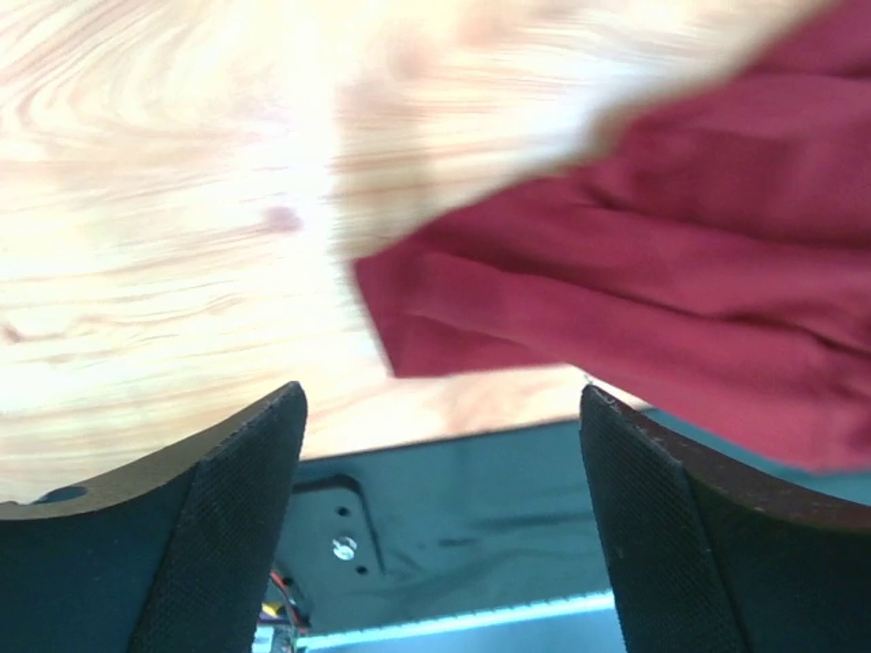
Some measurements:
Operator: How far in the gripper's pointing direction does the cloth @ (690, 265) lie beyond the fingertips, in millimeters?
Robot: 69 millimetres.
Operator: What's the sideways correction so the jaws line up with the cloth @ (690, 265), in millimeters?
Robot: Right by 95 millimetres.
